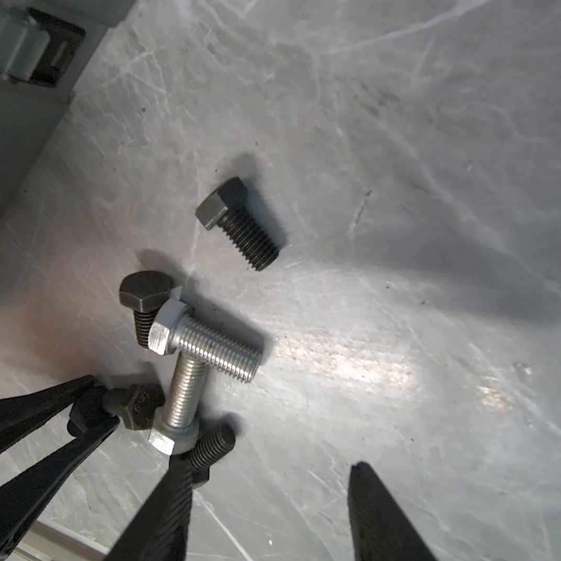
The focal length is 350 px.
> Suppose I mirror this picture across its horizontal axis. Would the silver screw at (181,332) then appear on the left or right?
left
> One statement says the silver screw at (181,332) is right of the image centre; another says it is left. Which should be accepted, the first or the second?
the second
